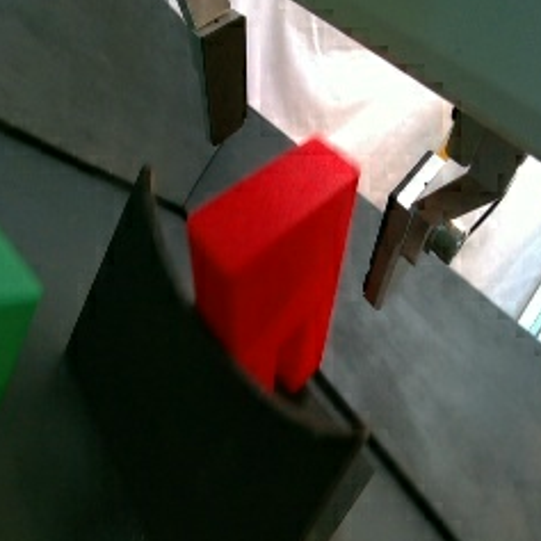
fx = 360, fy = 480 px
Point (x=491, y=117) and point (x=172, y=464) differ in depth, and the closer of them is point (x=491, y=117).
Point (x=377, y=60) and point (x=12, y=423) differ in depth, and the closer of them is point (x=12, y=423).
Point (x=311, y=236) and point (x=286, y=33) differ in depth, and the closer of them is point (x=311, y=236).
